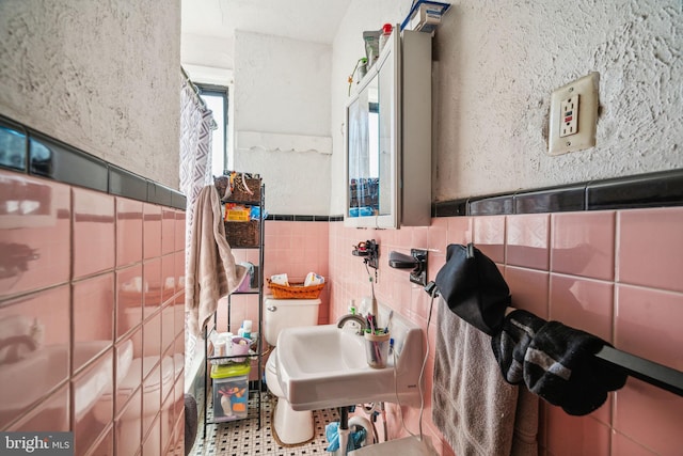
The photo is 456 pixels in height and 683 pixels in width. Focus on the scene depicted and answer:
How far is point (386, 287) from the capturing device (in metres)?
1.33

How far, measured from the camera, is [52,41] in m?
0.33

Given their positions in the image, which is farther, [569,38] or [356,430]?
[356,430]

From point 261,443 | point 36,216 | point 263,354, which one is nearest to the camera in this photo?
point 36,216

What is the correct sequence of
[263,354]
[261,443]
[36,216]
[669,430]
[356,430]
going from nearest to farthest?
1. [36,216]
2. [669,430]
3. [356,430]
4. [261,443]
5. [263,354]

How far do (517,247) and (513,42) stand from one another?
477 mm

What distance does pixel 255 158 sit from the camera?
2344 millimetres

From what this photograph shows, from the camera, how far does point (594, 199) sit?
51cm

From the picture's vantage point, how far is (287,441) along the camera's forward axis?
1.75 meters

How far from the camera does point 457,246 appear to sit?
28.1 inches

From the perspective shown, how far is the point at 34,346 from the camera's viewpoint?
297 mm

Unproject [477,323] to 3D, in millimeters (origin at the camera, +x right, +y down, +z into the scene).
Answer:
(262, 183, 583)

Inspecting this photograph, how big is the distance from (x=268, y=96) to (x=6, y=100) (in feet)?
7.54

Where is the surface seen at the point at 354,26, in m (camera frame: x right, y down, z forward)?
(0.08, -1.25, 1.88)

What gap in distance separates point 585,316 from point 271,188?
2.14 meters

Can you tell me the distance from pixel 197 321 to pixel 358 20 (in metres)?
1.92

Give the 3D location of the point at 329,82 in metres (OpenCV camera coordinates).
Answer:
(-0.10, -1.19, 2.48)

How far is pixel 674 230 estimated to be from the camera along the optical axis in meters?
0.41

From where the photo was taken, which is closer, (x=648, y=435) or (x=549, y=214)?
(x=648, y=435)

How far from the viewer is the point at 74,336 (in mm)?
355

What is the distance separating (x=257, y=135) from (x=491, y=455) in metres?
2.27

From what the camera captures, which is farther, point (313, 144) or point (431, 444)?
point (313, 144)

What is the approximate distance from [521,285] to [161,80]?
35.7 inches
